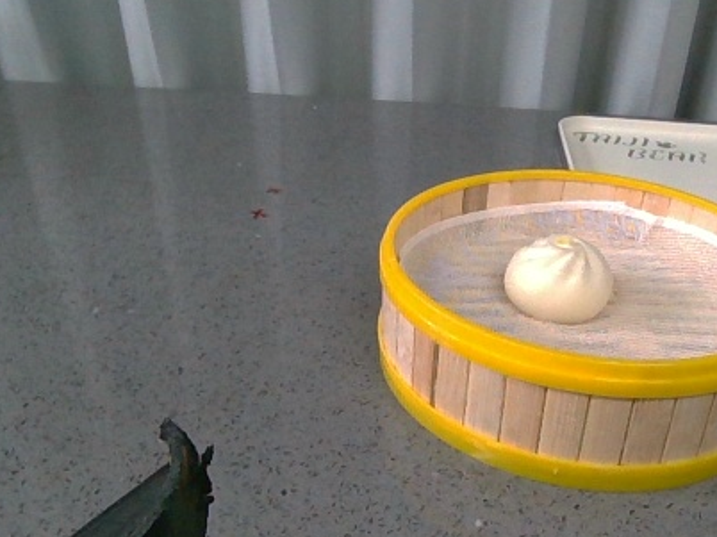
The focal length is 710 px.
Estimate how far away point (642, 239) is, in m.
0.459
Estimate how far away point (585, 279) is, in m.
0.370
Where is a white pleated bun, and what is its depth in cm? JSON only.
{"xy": [560, 277], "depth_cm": 36.8}
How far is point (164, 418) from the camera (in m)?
0.344
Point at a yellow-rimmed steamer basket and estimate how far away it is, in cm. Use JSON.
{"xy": [578, 405], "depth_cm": 29.4}
